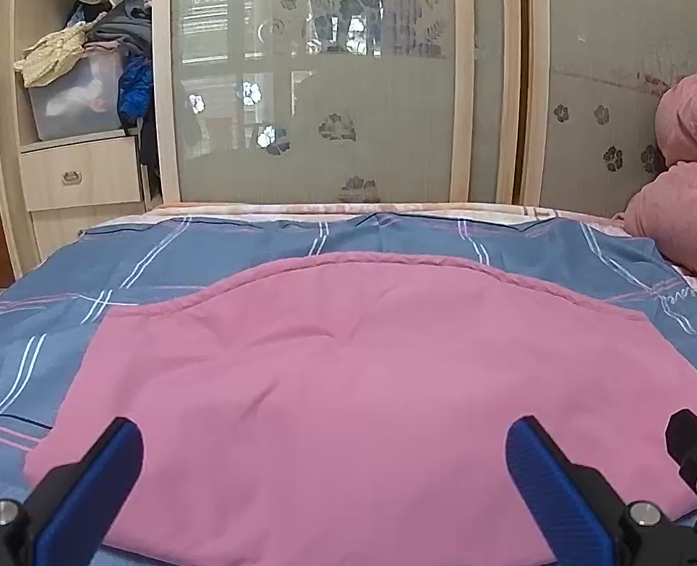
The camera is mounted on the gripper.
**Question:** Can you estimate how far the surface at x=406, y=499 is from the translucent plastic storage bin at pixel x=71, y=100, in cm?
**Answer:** 139

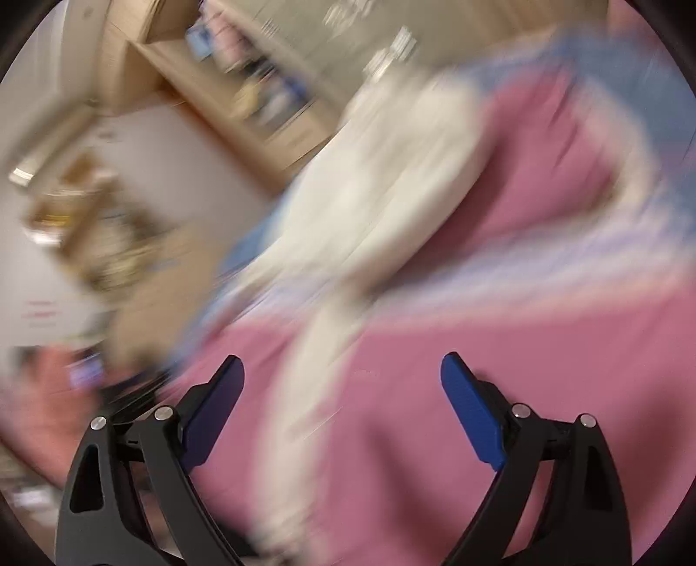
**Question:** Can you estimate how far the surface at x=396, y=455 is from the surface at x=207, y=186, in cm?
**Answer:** 248

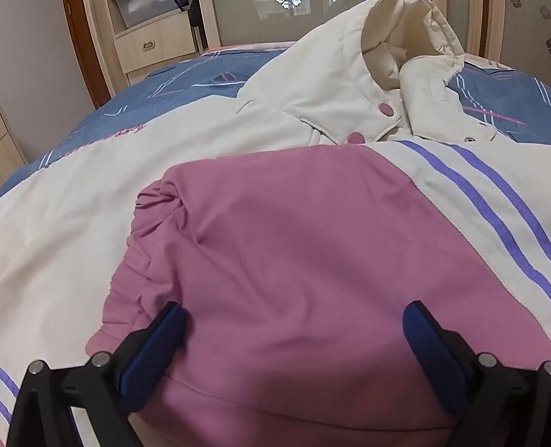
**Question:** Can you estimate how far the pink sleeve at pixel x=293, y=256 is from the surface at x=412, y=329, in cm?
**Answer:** 6

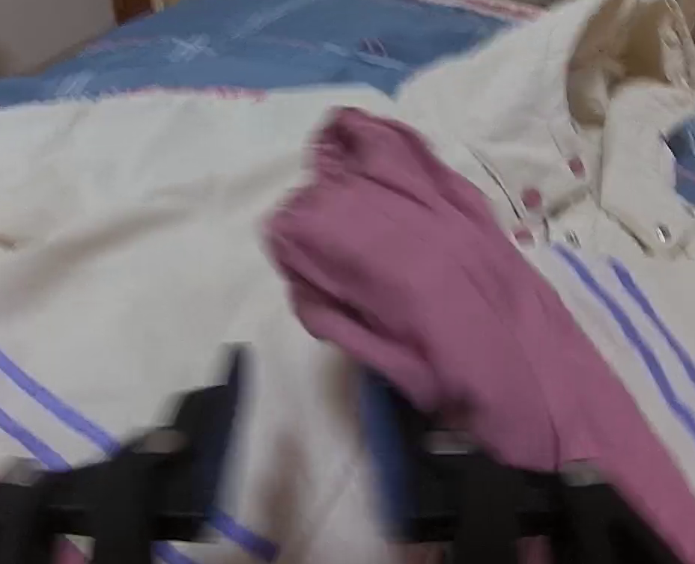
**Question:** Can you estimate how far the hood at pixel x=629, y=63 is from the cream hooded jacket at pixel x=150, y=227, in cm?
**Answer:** 51

